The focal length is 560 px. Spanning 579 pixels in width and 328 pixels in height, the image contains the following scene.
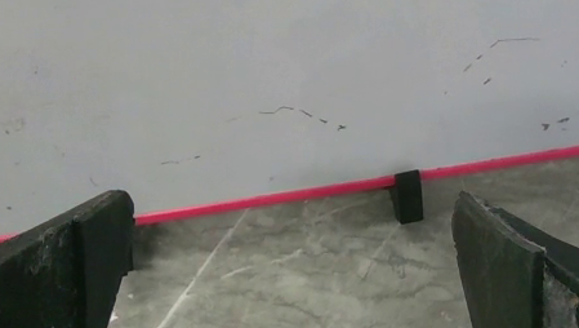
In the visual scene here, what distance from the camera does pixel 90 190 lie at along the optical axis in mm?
281

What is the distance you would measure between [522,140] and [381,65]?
0.311 feet

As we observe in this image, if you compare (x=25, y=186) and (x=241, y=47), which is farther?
(x=25, y=186)

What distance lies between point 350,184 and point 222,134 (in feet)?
0.24

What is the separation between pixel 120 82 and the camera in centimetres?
24.7

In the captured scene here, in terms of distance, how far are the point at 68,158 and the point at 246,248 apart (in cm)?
10.6

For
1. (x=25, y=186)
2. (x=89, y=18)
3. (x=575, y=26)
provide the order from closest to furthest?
(x=89, y=18) → (x=575, y=26) → (x=25, y=186)

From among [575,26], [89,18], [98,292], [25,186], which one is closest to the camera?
[98,292]

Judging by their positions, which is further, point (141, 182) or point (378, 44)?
point (141, 182)

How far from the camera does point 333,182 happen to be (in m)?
0.29

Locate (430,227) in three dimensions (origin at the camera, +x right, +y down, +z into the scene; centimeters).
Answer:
(8.0, 3.6, 31.6)

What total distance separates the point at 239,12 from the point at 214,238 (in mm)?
138

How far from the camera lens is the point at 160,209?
0.29 metres

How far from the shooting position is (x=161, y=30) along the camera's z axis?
23.4 centimetres

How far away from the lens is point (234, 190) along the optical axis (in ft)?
0.95

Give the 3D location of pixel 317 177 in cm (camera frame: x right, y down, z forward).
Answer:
(1.5, 0.7, 29.2)

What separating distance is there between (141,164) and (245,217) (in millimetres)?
73

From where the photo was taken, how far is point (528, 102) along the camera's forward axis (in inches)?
10.79

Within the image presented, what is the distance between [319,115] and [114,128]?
96mm

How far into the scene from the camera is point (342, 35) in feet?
0.80

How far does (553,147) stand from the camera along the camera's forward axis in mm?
297

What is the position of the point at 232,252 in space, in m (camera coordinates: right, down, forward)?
(-0.031, 0.049, 0.317)

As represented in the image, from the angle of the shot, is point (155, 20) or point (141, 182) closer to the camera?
point (155, 20)
